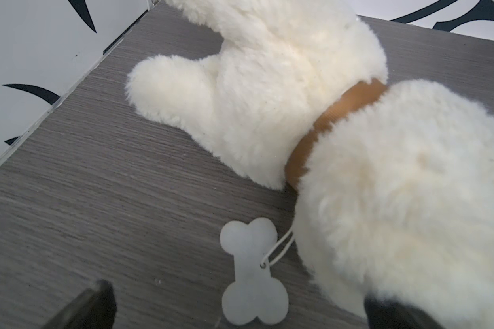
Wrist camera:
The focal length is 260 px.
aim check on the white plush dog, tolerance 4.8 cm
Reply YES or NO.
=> NO
